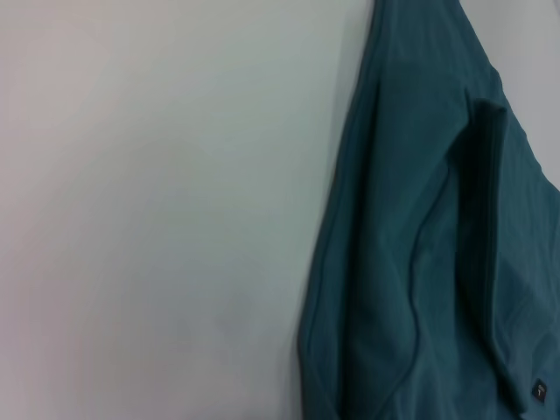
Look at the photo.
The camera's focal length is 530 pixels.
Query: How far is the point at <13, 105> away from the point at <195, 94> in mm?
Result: 65 millimetres
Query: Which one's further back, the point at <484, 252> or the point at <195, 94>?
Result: the point at <484, 252>
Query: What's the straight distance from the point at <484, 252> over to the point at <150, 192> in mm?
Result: 205 millimetres
